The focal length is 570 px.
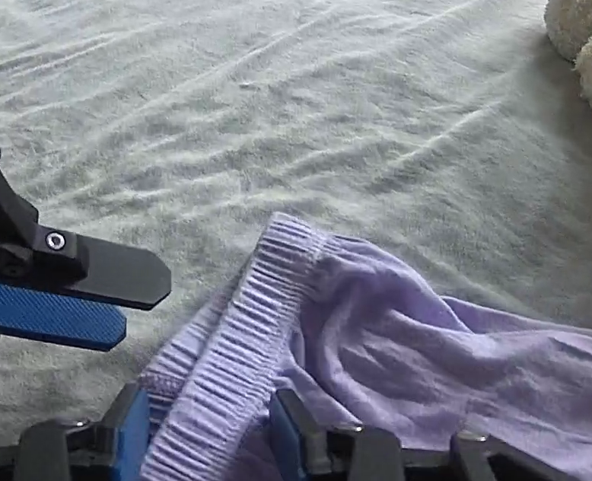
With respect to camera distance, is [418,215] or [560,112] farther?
[560,112]

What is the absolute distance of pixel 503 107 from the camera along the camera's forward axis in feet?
1.052

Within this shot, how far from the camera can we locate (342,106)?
32.9 cm

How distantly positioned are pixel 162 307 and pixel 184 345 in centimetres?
5.0

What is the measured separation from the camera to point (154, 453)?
13.5 cm

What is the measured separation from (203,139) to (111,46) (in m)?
0.182

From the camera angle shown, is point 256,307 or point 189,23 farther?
point 189,23

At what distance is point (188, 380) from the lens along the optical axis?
0.495 ft

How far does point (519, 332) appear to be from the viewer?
200mm

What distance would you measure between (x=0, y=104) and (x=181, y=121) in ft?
0.545

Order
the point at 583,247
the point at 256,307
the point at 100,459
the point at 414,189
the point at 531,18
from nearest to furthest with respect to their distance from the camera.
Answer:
the point at 100,459, the point at 256,307, the point at 583,247, the point at 414,189, the point at 531,18

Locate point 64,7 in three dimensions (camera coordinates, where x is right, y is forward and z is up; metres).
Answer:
(-0.236, 0.528, 0.251)

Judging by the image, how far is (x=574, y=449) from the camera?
0.166 meters

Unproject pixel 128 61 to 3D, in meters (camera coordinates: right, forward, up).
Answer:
(-0.124, 0.405, 0.138)

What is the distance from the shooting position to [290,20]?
435 mm

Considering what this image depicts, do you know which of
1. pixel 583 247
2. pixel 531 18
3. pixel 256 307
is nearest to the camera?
pixel 256 307

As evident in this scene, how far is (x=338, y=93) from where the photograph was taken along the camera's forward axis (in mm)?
341

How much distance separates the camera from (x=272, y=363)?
0.591 feet

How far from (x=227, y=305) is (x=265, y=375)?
1.40 inches

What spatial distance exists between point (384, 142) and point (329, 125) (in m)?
0.033

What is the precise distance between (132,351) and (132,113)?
7.48 inches

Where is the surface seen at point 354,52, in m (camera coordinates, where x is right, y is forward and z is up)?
(0.044, 0.381, 0.131)

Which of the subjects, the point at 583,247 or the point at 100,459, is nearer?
the point at 100,459
